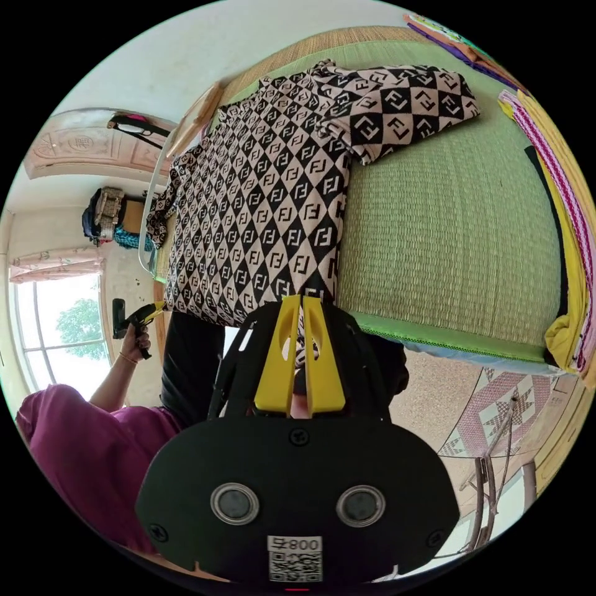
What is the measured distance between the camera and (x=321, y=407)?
61mm

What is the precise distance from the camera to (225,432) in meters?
0.04

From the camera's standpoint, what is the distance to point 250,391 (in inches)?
2.52

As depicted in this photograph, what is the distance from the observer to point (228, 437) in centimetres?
4.3

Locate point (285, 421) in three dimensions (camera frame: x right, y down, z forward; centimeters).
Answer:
(-0.5, 3.7, 4.9)

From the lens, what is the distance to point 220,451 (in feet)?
0.13

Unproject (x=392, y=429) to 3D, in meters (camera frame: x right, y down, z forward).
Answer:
(0.030, 0.041, 0.046)

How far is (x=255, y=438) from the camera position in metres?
0.04

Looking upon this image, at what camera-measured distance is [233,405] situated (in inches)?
2.30

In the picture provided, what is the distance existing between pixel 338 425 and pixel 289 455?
0.02m

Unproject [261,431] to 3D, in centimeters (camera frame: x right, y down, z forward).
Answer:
(-1.3, 3.9, 4.6)

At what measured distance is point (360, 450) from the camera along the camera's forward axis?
41 millimetres

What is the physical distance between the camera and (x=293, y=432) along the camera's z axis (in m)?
0.05
